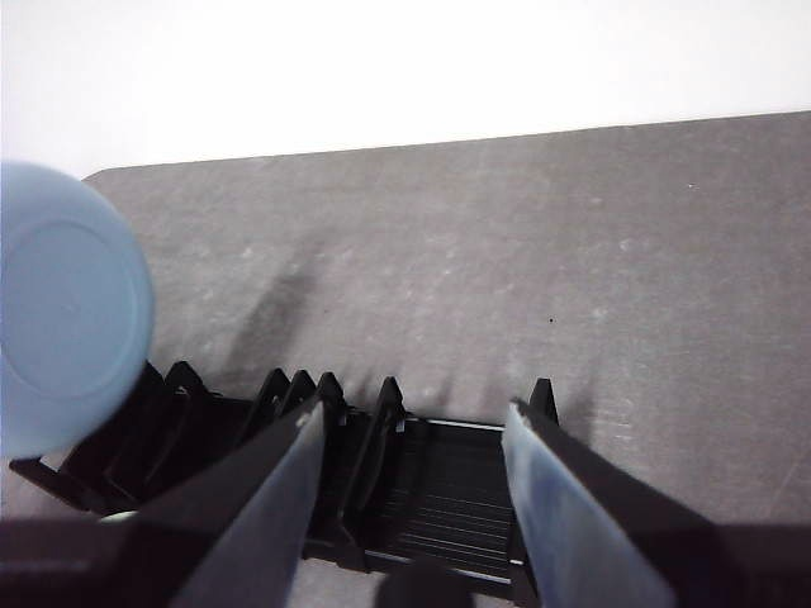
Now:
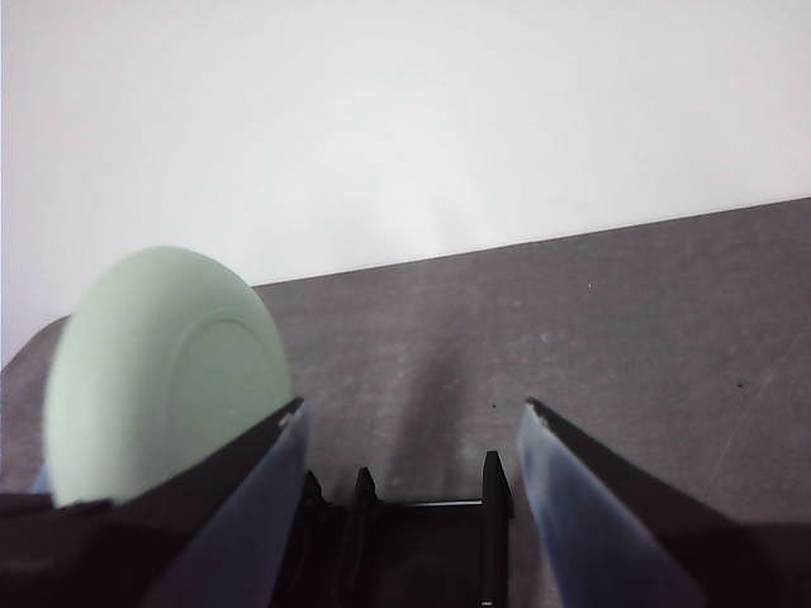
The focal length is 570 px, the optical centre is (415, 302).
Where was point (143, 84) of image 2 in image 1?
out of view
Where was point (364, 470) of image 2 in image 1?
[391, 379]
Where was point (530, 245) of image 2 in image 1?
[620, 130]
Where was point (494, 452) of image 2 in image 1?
[547, 380]
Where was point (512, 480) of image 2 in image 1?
[564, 413]
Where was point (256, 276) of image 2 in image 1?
[299, 143]
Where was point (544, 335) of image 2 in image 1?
[623, 242]
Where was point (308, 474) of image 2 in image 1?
[328, 377]
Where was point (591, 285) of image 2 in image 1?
[691, 186]
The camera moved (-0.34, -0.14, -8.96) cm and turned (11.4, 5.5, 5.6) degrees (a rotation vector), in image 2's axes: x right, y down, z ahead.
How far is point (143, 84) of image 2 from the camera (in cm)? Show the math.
In image 1: out of view, so can't triangulate
Depth: about 73.9 cm
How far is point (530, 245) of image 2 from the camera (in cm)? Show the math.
In image 1: (620, 130)
Lens distortion: small
With the camera's turn undone = (620, 130) rotated by (-11.4, -5.5, -5.6) degrees = (542, 236)
Shift in x = 542 - 530 = 12 px
Pixels from centre = 542 - 415 = 127 px
Depth = (focal length * move right - pixels from centre * move ahead) / shift = (570 * (-0.34) - 127 * (-8.96)) / 12 = (-193.8 - (-1137.92)) / 12 = 944.12 / 12 = 78.7 cm
